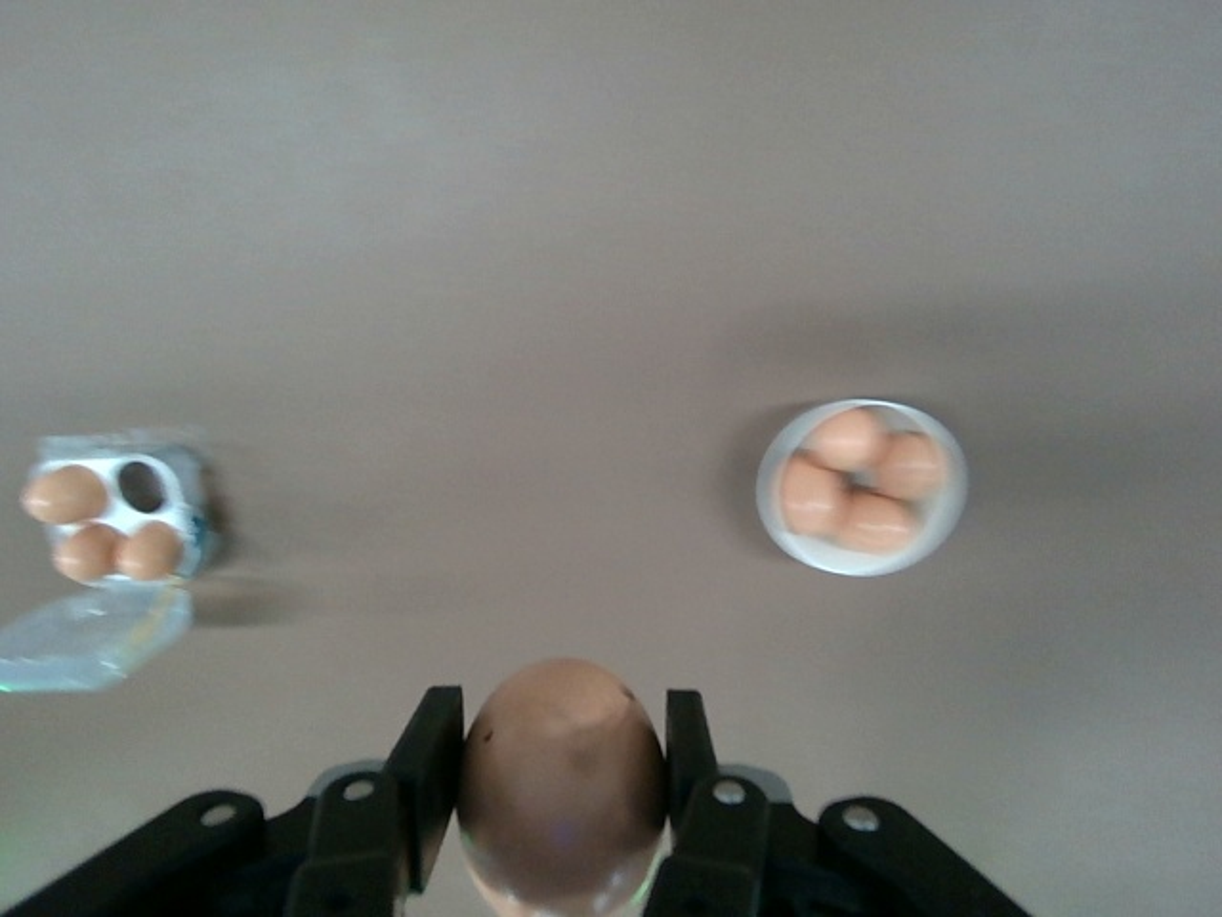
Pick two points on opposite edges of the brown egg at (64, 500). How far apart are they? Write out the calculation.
Real span ≈ 3.7 cm
Edge pixels: (55, 471), (72, 522)
Span in pixels = sqrt((72 - 55)^2 + (522 - 471)^2) = 54 px
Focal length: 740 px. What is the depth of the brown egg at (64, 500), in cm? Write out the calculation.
Distance = focal length * real span / span in pixels = 740 * 3.7 / 54 = 50.7 cm
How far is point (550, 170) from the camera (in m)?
0.463
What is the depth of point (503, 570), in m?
0.561
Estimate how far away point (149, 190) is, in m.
0.484
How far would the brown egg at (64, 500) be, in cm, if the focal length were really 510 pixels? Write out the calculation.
Distance = focal length * real span / span in pixels = 510 * 3.7 / 54 = 34.9 cm
